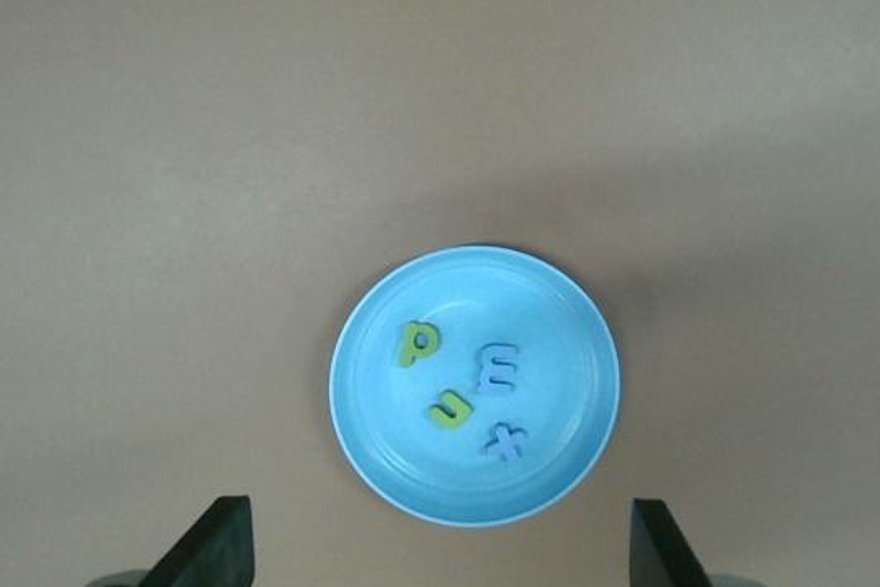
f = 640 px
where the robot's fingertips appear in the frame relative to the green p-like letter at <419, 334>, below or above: below
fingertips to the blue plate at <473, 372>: 29.7 cm
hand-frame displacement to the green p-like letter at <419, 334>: 3.4 cm left, 0.8 cm up, 29.0 cm forward
